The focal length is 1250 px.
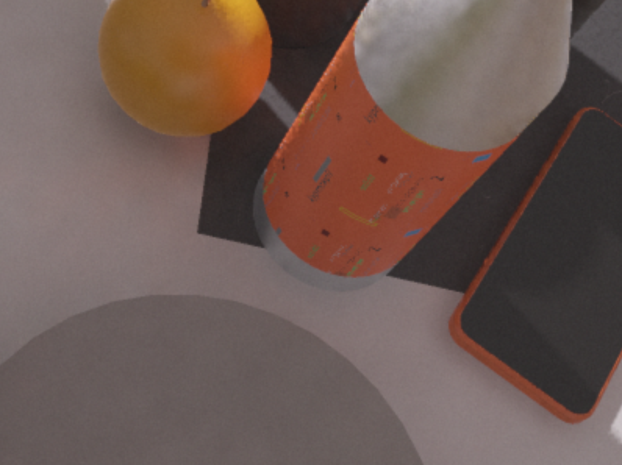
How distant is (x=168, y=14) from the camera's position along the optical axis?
0.461m

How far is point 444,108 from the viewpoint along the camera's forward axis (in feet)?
1.257

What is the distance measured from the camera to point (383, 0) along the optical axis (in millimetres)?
389

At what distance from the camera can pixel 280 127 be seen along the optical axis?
529 millimetres

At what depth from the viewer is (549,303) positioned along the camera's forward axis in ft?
1.720

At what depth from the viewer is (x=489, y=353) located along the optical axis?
50.5cm

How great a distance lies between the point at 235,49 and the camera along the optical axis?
1.532 feet

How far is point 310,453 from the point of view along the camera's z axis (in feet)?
1.519
